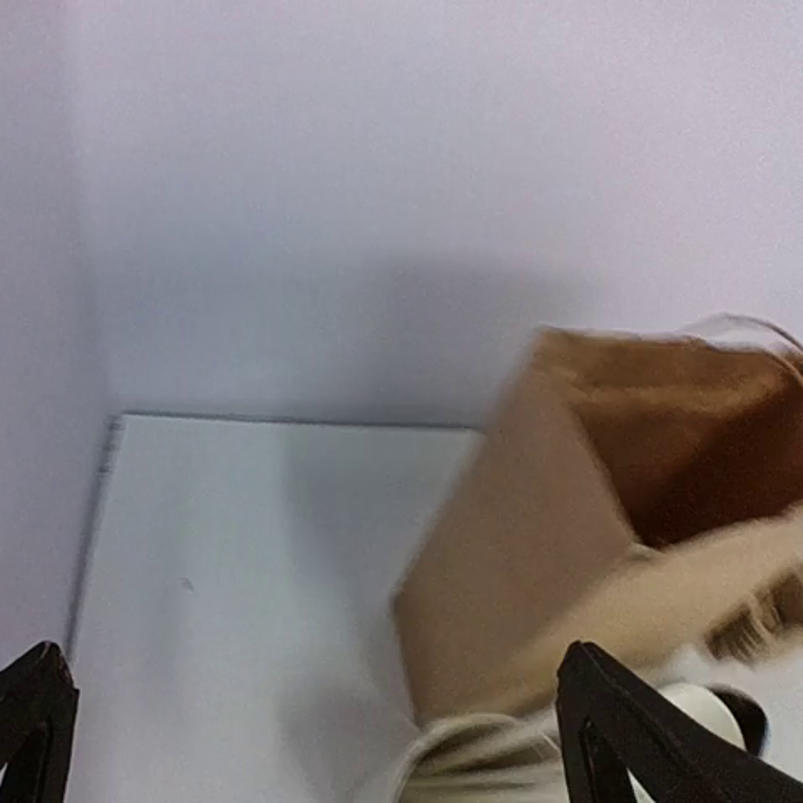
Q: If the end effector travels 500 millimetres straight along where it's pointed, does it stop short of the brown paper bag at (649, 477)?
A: No
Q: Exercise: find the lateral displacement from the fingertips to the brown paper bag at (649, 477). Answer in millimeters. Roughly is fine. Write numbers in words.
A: Right: two hundred forty millimetres
